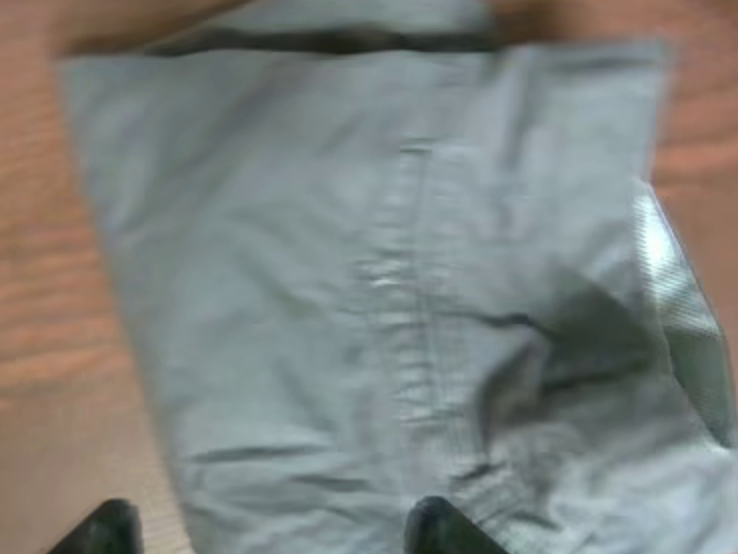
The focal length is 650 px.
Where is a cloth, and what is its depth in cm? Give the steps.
Pixel: (421, 323)
Opposite edges: (136, 359), (666, 227)
Span in pixels = sqrt((666 - 136)**2 + (359 - 227)**2) = 546 px
Physical span ~ 28.4 cm
Depth = focal length * physical span / span in pixels = 650 * 28.4 / 546 = 33.8 cm
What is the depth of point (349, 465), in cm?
33.2
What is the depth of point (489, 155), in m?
0.326
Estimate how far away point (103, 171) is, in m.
0.327
